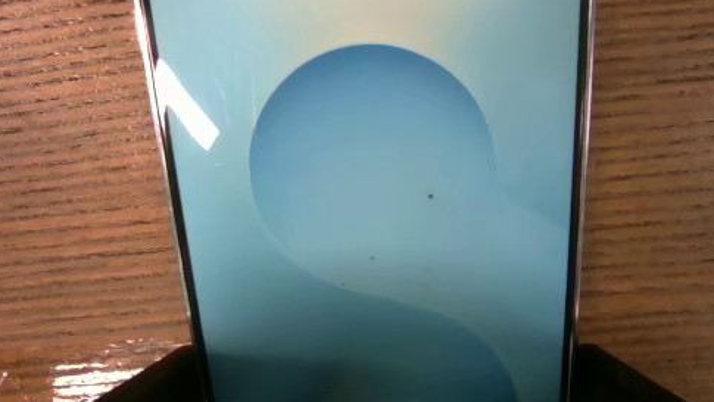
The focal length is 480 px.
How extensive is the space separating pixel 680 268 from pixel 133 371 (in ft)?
0.372

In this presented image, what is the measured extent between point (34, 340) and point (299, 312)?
57 millimetres

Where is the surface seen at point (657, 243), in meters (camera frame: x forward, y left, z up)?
(0.088, -0.058, -0.008)

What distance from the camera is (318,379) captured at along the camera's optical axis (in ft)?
0.309

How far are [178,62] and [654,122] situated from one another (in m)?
0.084

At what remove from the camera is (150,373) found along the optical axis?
80mm

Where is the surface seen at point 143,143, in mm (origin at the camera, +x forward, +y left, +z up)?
(90, 39, 11)

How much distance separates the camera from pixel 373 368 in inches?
3.65

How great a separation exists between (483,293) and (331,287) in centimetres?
2.8

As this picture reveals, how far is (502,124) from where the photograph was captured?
0.080 metres

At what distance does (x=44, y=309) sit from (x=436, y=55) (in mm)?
92

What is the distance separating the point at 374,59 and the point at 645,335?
0.077 m

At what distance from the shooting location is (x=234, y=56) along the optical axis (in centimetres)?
8.1

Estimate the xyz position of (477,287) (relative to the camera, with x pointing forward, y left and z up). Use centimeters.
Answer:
(8.7, -2.3, -1.6)

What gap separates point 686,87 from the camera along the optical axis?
3.16 inches

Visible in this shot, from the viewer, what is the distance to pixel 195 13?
80 millimetres

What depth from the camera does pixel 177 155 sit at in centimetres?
8.7

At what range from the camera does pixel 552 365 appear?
0.299ft
